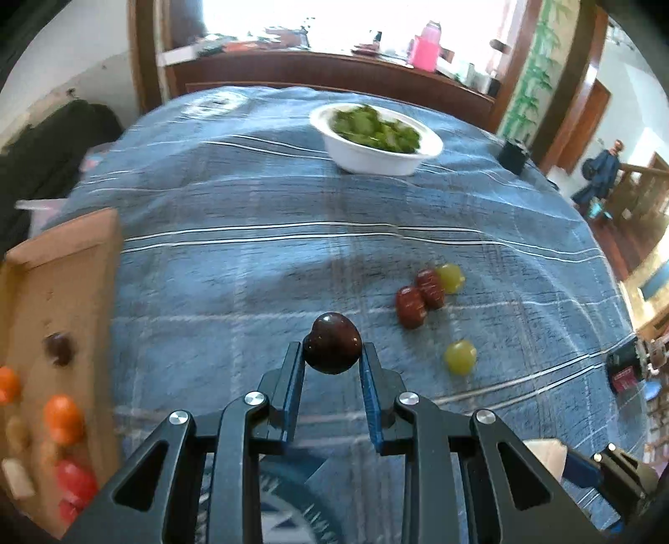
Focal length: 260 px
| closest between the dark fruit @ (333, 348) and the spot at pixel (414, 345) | The dark fruit @ (333, 348). |
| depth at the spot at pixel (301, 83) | 59 cm. |
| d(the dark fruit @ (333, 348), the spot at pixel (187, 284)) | 13 cm. |
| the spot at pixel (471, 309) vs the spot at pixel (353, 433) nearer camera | The spot at pixel (353, 433). |
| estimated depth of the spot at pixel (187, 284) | 17 cm. |
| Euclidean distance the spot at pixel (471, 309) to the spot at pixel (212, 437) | 20 cm. |
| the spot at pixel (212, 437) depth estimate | 6 cm. |
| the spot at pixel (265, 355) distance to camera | 15 cm. |
